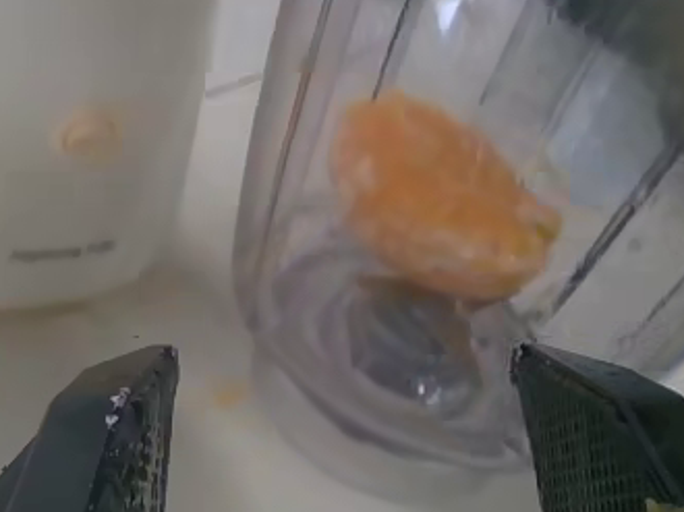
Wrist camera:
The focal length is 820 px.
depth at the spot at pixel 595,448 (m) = 0.081
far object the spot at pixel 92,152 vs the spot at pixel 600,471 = spot at pixel 92,152
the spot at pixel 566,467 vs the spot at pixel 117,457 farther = spot at pixel 566,467
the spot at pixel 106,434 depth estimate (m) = 0.070
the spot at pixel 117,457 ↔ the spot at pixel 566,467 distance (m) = 0.048
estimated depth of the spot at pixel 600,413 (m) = 0.080
